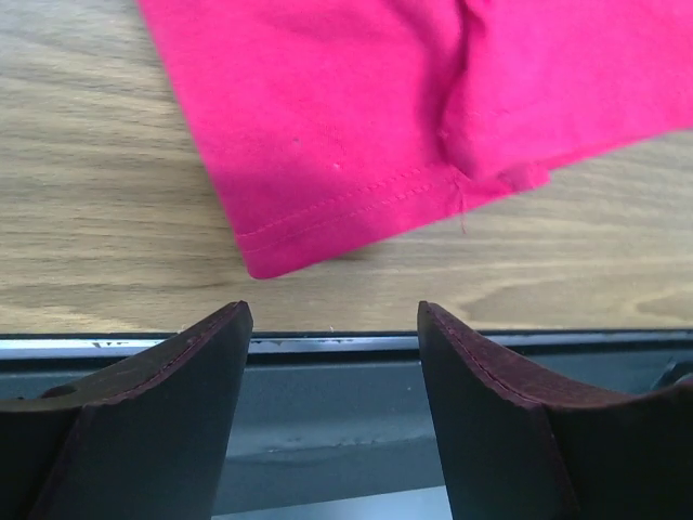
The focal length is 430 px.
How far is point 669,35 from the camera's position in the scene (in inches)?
5.37

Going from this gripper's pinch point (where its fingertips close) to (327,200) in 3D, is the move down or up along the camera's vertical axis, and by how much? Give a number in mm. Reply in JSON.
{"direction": "up", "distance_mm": 38}

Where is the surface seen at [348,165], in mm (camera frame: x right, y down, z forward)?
(0, -32, 135)

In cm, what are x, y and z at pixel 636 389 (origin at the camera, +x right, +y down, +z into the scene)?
(18.3, 7.9, 26.8)

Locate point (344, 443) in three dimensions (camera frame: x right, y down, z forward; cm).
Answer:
(-0.3, 9.7, 23.0)

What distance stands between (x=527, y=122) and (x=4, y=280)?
0.174 m

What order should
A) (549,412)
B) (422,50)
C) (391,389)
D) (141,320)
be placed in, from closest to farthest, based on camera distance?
(549,412), (422,50), (141,320), (391,389)

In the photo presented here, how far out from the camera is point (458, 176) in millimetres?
142

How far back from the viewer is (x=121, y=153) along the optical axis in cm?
12.4

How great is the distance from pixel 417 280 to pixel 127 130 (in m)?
0.118

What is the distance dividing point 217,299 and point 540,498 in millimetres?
128

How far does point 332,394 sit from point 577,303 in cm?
13.0

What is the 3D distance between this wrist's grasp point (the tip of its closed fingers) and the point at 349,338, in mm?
43

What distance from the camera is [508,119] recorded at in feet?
0.405

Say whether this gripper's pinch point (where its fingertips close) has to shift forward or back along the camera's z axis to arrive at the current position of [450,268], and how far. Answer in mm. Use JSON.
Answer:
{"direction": "forward", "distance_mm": 29}

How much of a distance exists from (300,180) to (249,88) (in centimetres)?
3.0

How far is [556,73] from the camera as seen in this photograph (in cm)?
12.5

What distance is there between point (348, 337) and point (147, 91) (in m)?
0.121

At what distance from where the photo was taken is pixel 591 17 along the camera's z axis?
0.410 ft

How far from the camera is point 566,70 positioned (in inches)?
5.01

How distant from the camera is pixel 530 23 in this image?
11.6 cm

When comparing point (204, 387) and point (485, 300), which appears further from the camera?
point (485, 300)

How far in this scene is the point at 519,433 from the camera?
2.56 inches

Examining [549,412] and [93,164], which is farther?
[93,164]

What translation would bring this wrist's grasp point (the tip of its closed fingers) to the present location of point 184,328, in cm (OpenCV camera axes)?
(-5.9, 0.8, 1.6)

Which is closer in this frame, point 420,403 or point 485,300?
point 485,300

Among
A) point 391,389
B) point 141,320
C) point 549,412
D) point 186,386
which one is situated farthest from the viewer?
point 391,389
